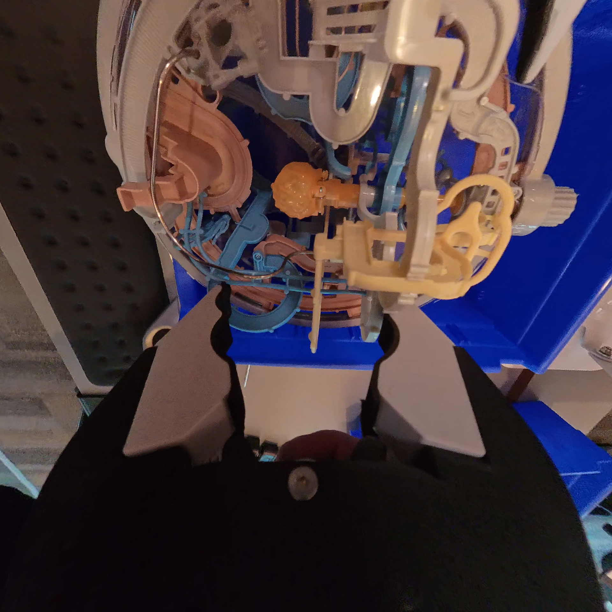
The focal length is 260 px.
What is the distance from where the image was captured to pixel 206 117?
0.371 feet

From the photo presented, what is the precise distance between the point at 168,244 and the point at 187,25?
0.289ft

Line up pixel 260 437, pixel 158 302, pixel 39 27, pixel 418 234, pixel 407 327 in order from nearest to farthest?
pixel 418 234 → pixel 407 327 → pixel 39 27 → pixel 158 302 → pixel 260 437

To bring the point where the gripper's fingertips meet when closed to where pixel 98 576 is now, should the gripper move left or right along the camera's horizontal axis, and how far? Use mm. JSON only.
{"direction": "left", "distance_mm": 32}

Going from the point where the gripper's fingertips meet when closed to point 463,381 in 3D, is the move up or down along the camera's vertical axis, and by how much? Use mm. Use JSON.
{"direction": "down", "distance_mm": 37}

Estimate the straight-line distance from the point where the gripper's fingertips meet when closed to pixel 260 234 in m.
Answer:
0.040

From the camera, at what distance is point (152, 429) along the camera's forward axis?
62 mm

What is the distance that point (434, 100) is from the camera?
0.069 m

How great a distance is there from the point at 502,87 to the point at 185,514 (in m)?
0.166

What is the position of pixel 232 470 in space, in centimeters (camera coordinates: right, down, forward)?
(-1.5, 3.3, 5.1)

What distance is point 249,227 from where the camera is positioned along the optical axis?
0.504 feet

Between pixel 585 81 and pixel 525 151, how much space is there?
120 millimetres

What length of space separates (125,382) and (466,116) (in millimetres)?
143

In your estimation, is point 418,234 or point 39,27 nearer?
point 418,234

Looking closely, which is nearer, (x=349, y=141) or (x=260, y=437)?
(x=349, y=141)

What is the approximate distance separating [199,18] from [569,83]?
9.33 inches

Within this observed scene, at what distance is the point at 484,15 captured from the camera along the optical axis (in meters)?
0.076

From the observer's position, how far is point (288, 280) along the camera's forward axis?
154 millimetres

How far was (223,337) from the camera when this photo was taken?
0.325ft

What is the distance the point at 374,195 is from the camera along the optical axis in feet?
0.412

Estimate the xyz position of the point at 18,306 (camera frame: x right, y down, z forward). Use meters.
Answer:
(-1.252, 0.002, 1.117)

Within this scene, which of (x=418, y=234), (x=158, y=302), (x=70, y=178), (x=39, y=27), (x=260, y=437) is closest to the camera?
(x=418, y=234)

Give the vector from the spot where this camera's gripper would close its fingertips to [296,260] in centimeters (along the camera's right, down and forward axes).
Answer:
(-0.7, -1.5, 1.8)

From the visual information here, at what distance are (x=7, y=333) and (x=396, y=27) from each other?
5.913ft

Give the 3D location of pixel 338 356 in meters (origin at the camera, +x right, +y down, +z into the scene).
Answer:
(0.022, 0.035, 0.177)

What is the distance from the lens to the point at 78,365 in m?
0.310

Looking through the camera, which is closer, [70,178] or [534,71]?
[534,71]
